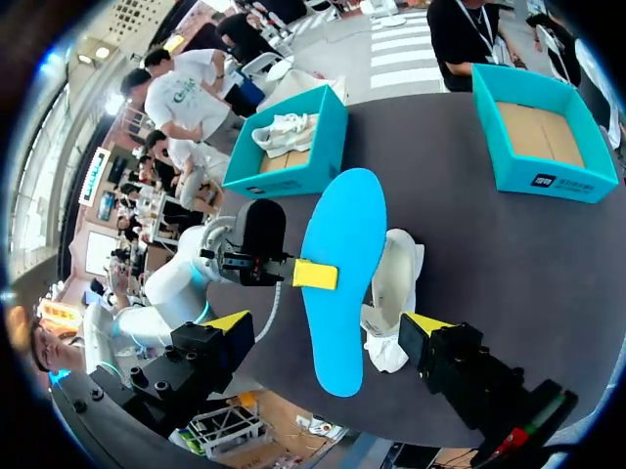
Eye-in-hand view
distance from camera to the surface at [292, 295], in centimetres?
54.9 centimetres
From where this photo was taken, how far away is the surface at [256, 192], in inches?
25.2 inches
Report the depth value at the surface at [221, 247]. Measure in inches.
10.3 inches
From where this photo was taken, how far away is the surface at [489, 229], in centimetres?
33.6 centimetres
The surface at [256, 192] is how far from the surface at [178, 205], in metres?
2.154 metres
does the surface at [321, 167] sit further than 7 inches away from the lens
yep
